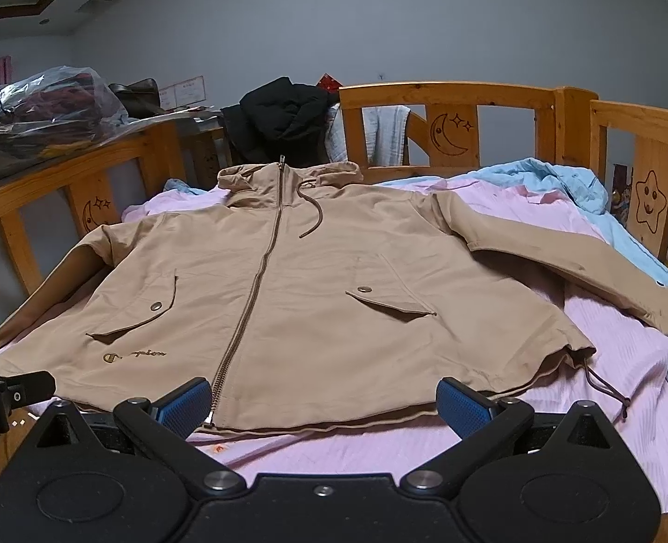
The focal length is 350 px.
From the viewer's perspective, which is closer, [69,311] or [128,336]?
[128,336]

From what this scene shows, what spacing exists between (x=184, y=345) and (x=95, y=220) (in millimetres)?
553

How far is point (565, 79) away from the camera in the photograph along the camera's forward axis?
166.2 centimetres

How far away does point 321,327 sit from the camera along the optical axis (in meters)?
0.30

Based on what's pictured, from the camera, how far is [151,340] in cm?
29.9

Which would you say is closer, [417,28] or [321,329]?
[321,329]

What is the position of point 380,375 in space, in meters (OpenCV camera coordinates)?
(0.034, 0.074, 0.237)

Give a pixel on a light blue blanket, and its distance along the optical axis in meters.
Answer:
(566, 181), 0.542 meters

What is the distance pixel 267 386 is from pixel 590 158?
760 millimetres

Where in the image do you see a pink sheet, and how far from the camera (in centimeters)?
[606,344], 21.5 centimeters

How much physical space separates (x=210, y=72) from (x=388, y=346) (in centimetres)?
262.0

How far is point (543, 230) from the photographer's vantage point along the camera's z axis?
1.236 feet

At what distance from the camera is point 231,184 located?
2.060ft

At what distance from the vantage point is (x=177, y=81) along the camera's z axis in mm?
2212

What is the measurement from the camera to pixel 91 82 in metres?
0.50

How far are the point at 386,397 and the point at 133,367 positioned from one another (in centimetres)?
21.2

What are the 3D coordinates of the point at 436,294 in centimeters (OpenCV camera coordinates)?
(10.0, 2.2, 32.8)

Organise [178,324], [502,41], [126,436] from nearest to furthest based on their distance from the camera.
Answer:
[126,436], [178,324], [502,41]

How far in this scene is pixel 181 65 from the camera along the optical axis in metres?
2.15
